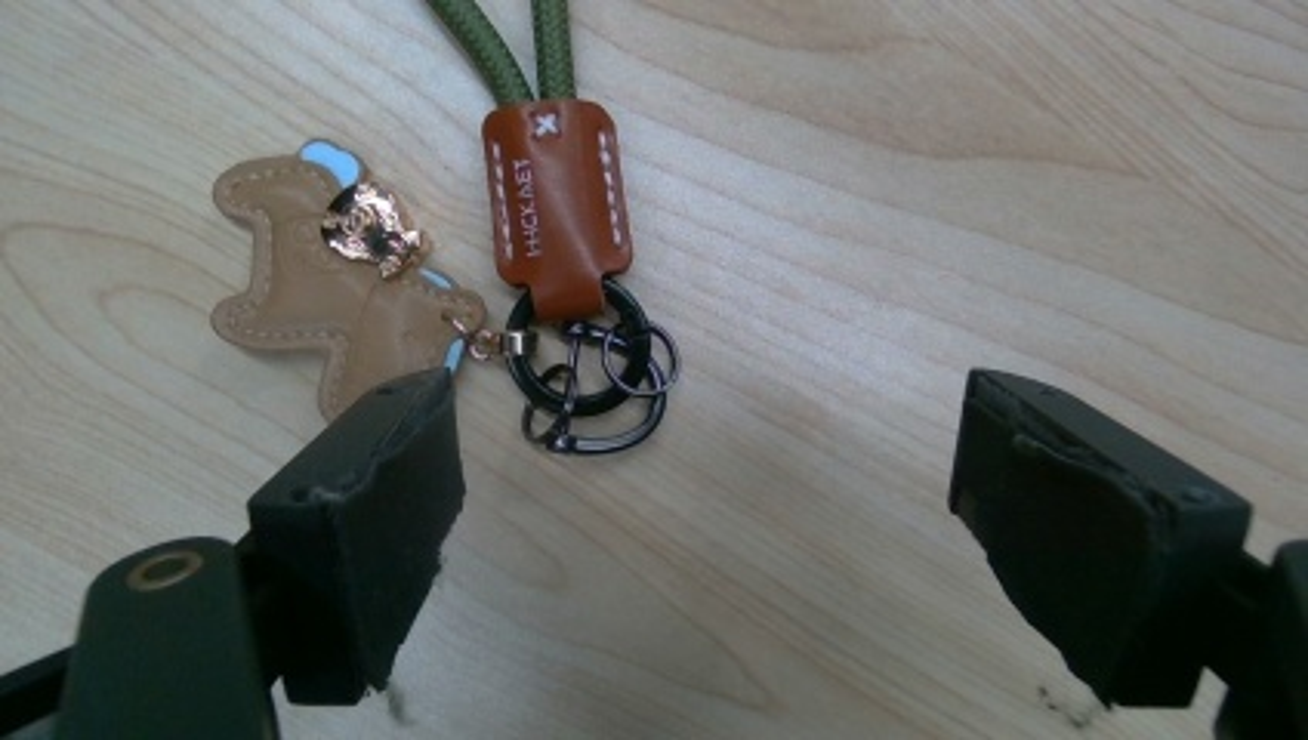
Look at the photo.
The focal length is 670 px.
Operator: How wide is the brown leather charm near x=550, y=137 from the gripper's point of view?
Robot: About 2.4 centimeters
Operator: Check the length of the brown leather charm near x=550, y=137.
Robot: About 3.9 centimeters
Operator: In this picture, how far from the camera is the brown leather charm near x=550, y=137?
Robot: About 12.1 centimeters
